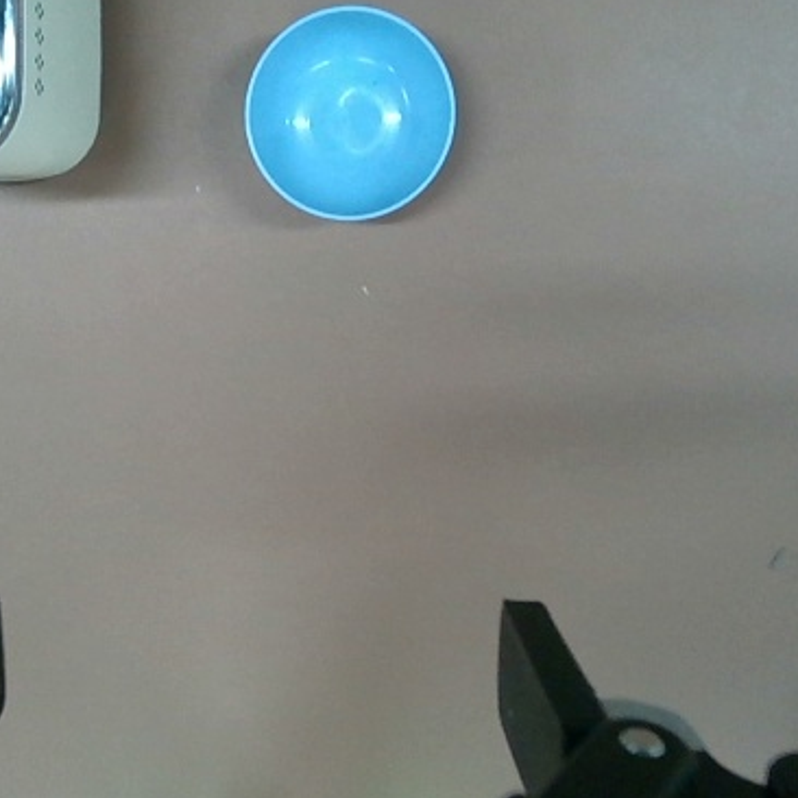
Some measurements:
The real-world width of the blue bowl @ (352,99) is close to 13.6 cm.
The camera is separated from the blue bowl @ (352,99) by 57.5 cm.
